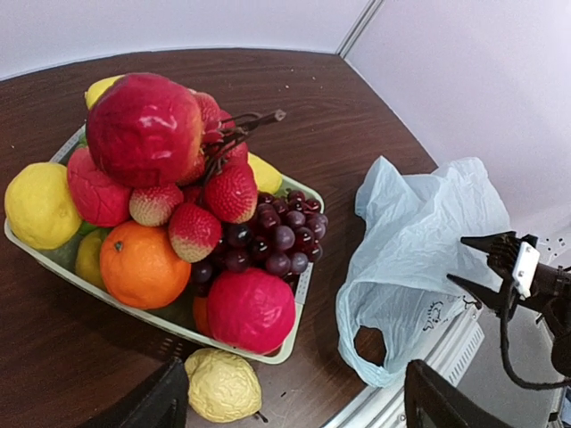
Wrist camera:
Operator: If you average the pixel positions of the smooth lemon and the lumpy yellow lemon-like fruit at (x=221, y=385), is the result to the right or left of the lumpy yellow lemon-like fruit at (x=221, y=385)?
A) right
B) left
Robot: B
Operator: Once the picture is given a quarter turn to the right, is the smooth lemon positioned lower or higher than the lumpy yellow lemon-like fruit at (x=221, y=385)?
A) higher
B) lower
Robot: A
Operator: Sorting by position in the frame with the highest in the image listed first, which of the smooth lemon or the lumpy yellow lemon-like fruit at (x=221, y=385) comes first?
A) the smooth lemon
B) the lumpy yellow lemon-like fruit
Robot: A
